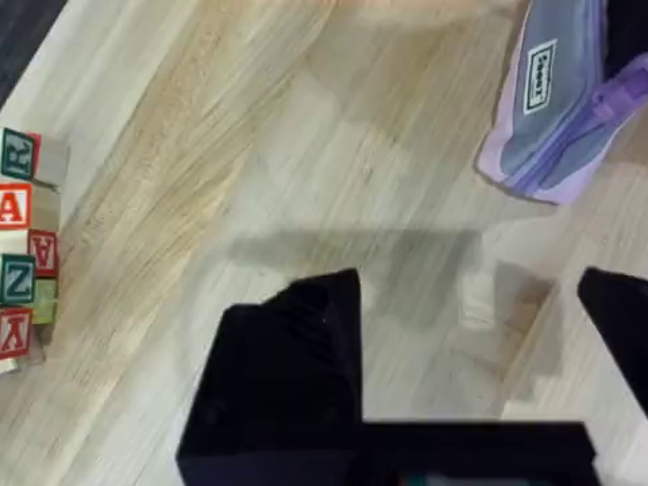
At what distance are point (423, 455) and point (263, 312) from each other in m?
0.076

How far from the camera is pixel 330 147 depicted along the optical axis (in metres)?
0.348

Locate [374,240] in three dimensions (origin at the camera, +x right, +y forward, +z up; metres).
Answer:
(0.035, 0.339, 0.001)

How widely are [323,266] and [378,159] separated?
0.084 meters

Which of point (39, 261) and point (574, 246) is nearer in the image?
point (574, 246)

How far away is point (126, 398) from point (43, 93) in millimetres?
229

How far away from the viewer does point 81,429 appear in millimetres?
350

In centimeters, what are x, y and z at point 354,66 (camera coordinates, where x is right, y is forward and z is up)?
(2.2, 35.2, 12.6)

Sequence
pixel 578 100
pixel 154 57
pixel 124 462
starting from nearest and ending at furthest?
pixel 578 100, pixel 124 462, pixel 154 57

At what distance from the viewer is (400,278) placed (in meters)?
0.334

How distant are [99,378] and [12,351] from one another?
0.057 meters

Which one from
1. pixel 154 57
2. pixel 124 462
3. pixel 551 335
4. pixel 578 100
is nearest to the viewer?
pixel 578 100

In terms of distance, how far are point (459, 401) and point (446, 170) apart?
157mm

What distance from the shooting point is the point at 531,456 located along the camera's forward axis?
0.098m

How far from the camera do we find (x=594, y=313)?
0.603 ft

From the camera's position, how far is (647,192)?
12.62 inches

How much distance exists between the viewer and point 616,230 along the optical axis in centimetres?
32.1

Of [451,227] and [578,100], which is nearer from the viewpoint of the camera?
[578,100]

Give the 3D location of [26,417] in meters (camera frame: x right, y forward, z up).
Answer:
(-0.205, 0.355, -0.121)

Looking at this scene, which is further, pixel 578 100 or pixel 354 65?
pixel 354 65

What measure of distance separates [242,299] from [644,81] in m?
0.265

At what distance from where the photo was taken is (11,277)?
0.312 metres

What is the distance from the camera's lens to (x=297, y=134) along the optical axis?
0.352 meters
